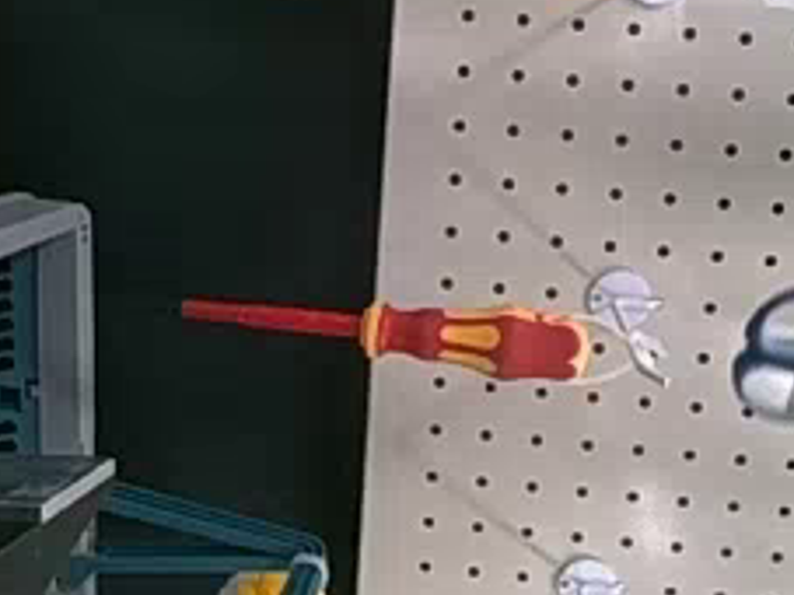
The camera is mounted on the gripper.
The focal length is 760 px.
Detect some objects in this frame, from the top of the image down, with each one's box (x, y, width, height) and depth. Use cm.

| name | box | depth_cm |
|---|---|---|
| metal pegboard hook | [584, 266, 84, 119] | 41.4 |
| red screwdriver | [182, 298, 409, 84] | 33.1 |

